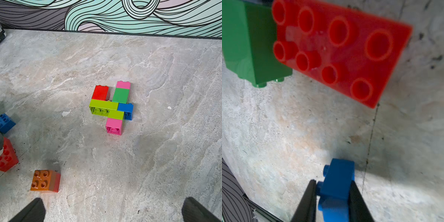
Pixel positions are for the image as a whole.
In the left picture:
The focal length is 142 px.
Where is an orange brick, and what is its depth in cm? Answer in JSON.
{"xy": [44, 181], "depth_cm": 23.9}
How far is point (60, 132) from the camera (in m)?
0.325
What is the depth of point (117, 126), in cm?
29.0
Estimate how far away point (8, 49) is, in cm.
49.5
